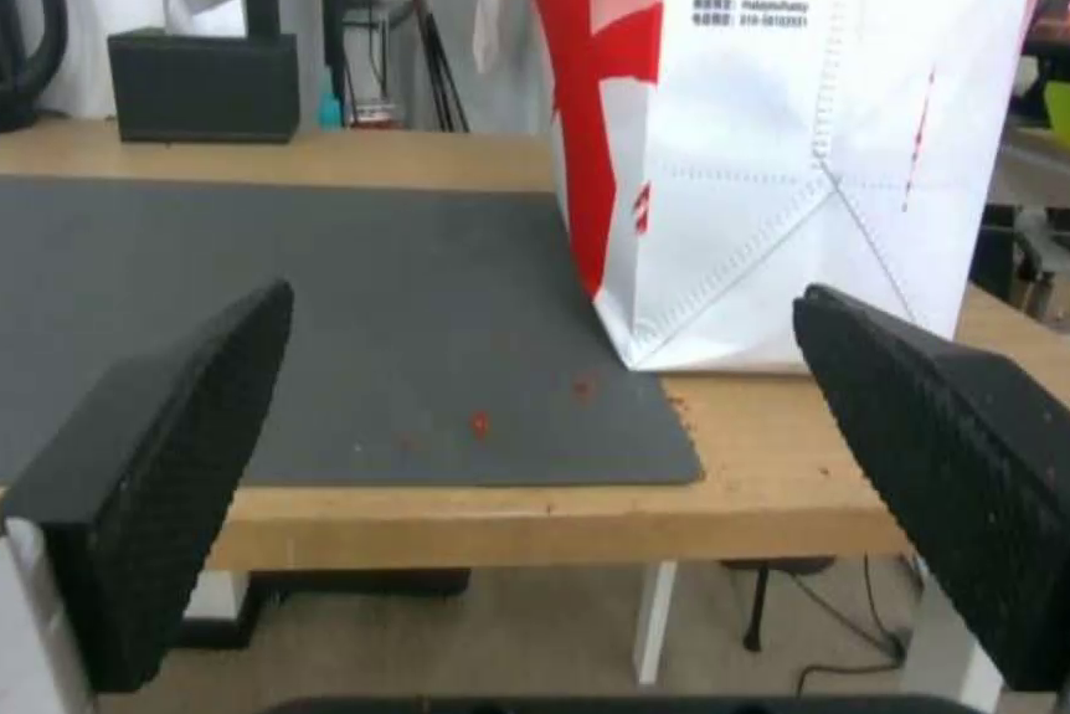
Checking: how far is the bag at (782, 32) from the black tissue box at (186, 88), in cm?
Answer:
68.4 cm
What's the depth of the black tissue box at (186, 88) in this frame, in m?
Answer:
0.733 m
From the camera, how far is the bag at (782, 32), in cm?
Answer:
30.3 cm
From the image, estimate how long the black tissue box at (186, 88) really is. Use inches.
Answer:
8.4 in
